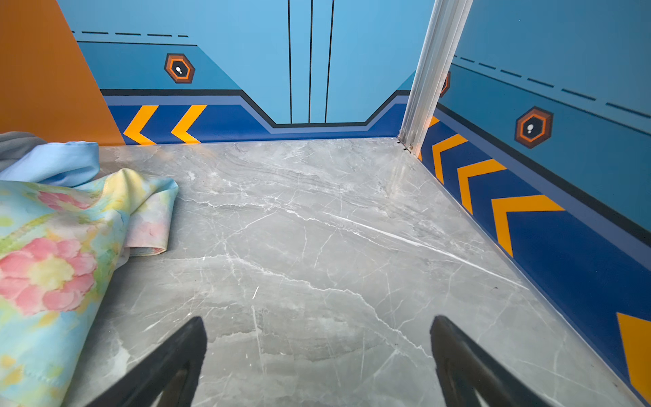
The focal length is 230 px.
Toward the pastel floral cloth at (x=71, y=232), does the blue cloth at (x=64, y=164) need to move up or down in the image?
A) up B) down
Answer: B
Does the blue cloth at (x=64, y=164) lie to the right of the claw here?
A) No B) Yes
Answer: A
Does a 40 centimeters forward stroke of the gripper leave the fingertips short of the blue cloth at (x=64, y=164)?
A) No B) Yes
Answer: A
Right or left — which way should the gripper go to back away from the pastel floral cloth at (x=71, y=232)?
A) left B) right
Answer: B
